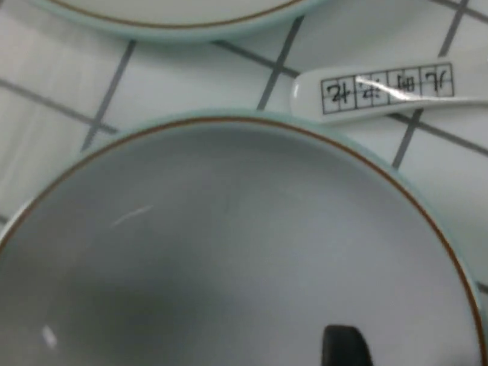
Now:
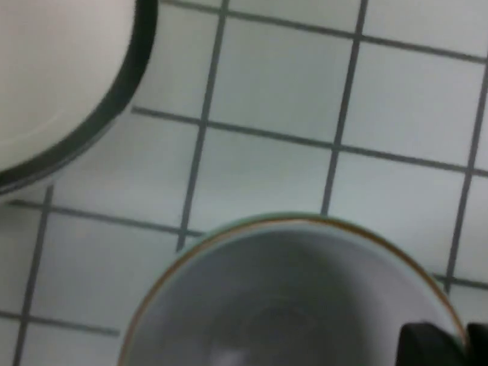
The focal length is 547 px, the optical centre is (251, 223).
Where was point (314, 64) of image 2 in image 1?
out of view
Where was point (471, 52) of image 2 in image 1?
out of view
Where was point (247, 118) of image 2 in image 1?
out of view
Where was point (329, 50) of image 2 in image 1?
out of view
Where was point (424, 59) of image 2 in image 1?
out of view
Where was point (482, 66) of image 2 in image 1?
out of view
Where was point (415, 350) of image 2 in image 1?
on the gripper
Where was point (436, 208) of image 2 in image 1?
out of view
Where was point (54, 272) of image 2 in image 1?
out of view
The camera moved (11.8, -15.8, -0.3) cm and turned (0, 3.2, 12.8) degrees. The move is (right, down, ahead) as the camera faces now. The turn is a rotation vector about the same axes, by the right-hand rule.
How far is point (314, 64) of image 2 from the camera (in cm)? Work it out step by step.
In image 1: out of view, so can't triangulate
Depth: about 18.7 cm
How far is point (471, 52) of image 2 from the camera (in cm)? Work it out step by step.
In image 1: out of view, so can't triangulate
Depth: about 18.9 cm
